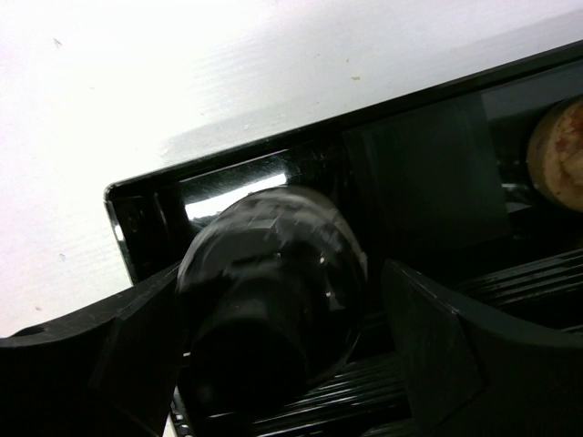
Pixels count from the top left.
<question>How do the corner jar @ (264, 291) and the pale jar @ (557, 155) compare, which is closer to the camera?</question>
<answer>corner jar</answer>
